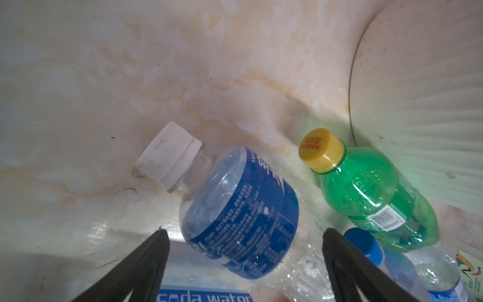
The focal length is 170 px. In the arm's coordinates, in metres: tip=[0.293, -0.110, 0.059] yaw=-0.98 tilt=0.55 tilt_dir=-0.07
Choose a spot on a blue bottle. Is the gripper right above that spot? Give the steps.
Blue bottle: pixel (240, 209)
Spot straight below the gripper: (242, 241)
Error right in the picture ~ -0.005 m
Error up in the picture ~ 0.021 m
Picture right, in the arm's axes = (cos(yaw), sin(yaw)) = (cos(-0.98), sin(-0.98)) = (0.557, -0.830)
Picture up, in the arm's axes = (-sin(yaw), cos(yaw)) = (0.830, 0.557)
Move = error right * picture right + error up * picture up = -0.005 * (0.557, -0.830) + 0.021 * (0.830, 0.557) = (0.015, 0.016) m
New position = tip + move = (0.293, -0.110) + (0.015, 0.016) = (0.308, -0.094) m
Length of the move = sqrt(0.015**2 + 0.016**2) = 0.022 m
Lined up (within 0.02 m)? 0.022 >= 0.02, so no
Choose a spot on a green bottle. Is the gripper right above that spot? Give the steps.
Green bottle: pixel (371, 193)
Spot straight below the gripper: (242, 241)
Error right in the picture ~ 0.102 m
Error up in the picture ~ 0.014 m
Picture right, in the arm's axes = (cos(yaw), sin(yaw)) = (cos(-0.98), sin(-0.98)) = (0.557, -0.830)
Picture up, in the arm's axes = (-sin(yaw), cos(yaw)) = (0.830, 0.557)
Move = error right * picture right + error up * picture up = 0.102 * (0.557, -0.830) + 0.014 * (0.830, 0.557) = (0.068, -0.077) m
New position = tip + move = (0.293, -0.110) + (0.068, -0.077) = (0.361, -0.187) m
Length of the move = sqrt(0.068**2 + (-0.077)**2) = 0.103 m
Lined up (within 0.02 m)? 0.103 >= 0.02, so no
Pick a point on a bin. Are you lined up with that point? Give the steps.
Bin: pixel (418, 104)
Spot straight below the gripper: (242, 241)
Error right in the picture ~ 0.141 m
Error up in the picture ~ 0.076 m
Picture right, in the arm's axes = (cos(yaw), sin(yaw)) = (cos(-0.98), sin(-0.98)) = (0.557, -0.830)
Picture up, in the arm's axes = (-sin(yaw), cos(yaw)) = (0.830, 0.557)
Move = error right * picture right + error up * picture up = 0.141 * (0.557, -0.830) + 0.076 * (0.830, 0.557) = (0.142, -0.075) m
New position = tip + move = (0.293, -0.110) + (0.142, -0.075) = (0.435, -0.185) m
Length of the move = sqrt(0.142**2 + (-0.075)**2) = 0.161 m
Lined up (within 0.02 m)? 0.161 >= 0.02, so no
